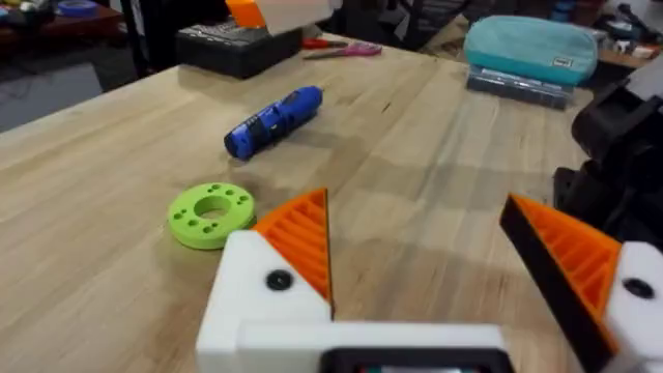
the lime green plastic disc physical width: 8.5 cm
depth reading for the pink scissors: 89.4 cm
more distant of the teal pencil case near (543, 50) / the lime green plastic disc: the teal pencil case
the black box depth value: 69.4 cm
